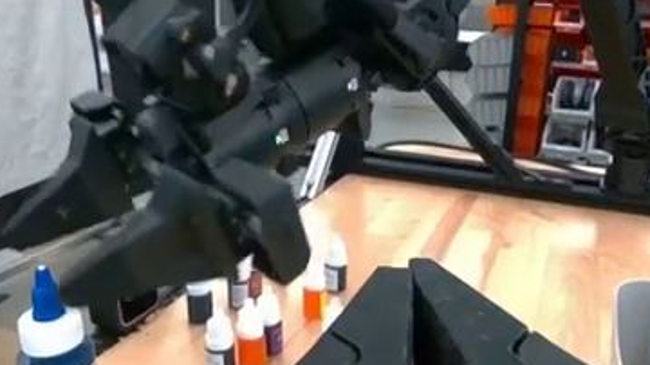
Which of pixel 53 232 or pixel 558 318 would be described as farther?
pixel 558 318

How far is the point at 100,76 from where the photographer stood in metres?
2.600

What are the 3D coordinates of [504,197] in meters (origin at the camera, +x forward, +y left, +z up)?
(0.722, -0.225, -0.019)

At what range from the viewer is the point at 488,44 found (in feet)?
8.712

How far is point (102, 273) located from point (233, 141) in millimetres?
88

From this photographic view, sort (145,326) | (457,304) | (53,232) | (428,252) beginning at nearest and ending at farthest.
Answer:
(457,304), (53,232), (145,326), (428,252)

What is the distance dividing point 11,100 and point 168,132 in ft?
7.386

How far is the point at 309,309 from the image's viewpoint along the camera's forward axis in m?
0.458

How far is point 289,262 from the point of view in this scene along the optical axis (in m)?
0.258

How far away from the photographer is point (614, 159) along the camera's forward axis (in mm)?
685

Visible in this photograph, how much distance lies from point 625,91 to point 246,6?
0.496 m

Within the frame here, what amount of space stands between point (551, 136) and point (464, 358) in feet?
8.104

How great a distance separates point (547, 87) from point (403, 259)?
209.0cm

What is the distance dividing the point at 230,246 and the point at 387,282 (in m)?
0.180

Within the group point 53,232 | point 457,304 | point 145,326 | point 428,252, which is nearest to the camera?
point 457,304

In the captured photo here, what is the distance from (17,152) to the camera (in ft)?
7.456

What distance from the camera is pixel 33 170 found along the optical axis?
2.346 m

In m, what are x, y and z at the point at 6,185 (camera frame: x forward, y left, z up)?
(2.252, 1.201, -0.010)

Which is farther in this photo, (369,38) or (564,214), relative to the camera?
(564,214)

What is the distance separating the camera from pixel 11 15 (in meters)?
2.198

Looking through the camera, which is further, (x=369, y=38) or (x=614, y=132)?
(x=614, y=132)

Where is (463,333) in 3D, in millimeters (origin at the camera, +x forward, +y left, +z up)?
(74, -18, -19)

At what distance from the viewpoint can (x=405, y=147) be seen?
2.910ft
